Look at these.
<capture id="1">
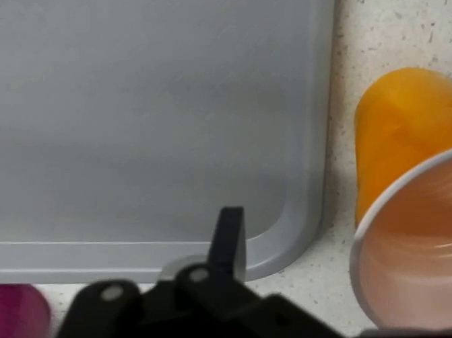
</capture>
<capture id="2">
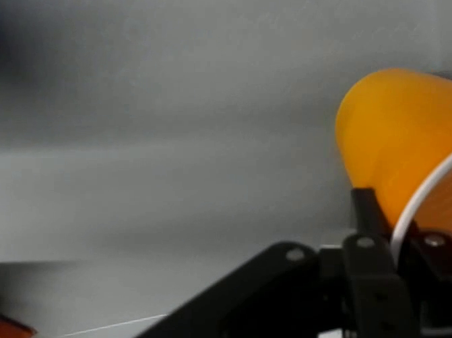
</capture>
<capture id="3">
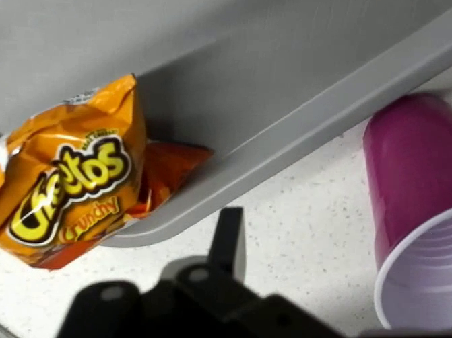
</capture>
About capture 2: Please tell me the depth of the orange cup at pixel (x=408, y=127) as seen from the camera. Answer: 15.1 cm
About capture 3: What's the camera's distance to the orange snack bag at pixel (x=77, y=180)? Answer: 21.9 cm
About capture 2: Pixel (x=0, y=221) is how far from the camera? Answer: 31.0 cm
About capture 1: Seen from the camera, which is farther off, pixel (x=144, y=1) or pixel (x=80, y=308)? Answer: pixel (x=144, y=1)
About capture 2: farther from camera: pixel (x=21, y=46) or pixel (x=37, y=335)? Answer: pixel (x=37, y=335)
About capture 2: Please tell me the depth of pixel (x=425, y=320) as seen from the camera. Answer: 12.0 cm
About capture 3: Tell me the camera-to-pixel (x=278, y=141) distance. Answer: 27.2 cm
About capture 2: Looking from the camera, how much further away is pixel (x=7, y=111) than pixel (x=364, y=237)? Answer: 15.4 cm
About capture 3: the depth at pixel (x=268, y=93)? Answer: 26.2 cm
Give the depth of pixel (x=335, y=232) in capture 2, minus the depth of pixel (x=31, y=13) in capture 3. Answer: 5.4 cm
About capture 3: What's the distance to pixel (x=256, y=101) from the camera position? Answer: 26.5 cm
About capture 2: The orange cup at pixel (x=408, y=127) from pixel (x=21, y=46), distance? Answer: 20.3 cm
